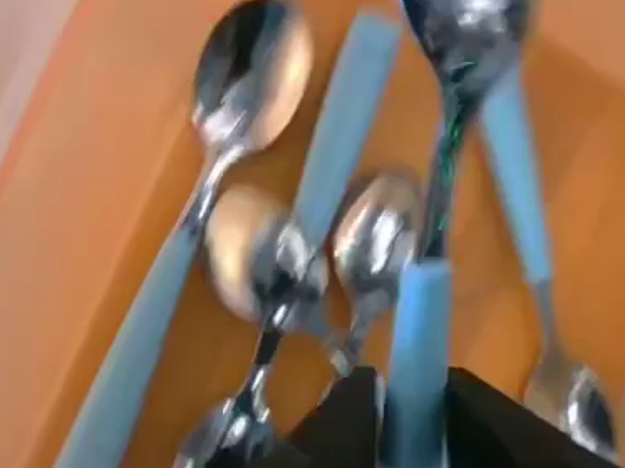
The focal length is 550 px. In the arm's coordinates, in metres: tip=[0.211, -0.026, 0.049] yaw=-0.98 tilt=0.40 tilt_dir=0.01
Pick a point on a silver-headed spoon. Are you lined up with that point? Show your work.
Silver-headed spoon: at (418, 316)
Where the gripper would land: (411, 390)
Error right in the image: about -0.002 m
Error up in the image: about 0.016 m
Image right, in the arm's axes = (cos(yaw), sin(yaw)) = (cos(-0.98), sin(-0.98)) = (0.557, -0.830)
Image up, in the arm's axes = (-sin(yaw), cos(yaw)) = (0.830, 0.557)
Move = error right * image right + error up * image up = -0.002 * (0.557, -0.830) + 0.016 * (0.830, 0.557) = (0.012, 0.011) m
Target = tip + move = (0.211, -0.026) + (0.012, 0.011) = (0.223, -0.015) m
Distance to move = sqrt(0.012^2 + 0.011^2) = 0.016 m
Lined up (within 0.02 m)? 0.016 < 0.02, so yes
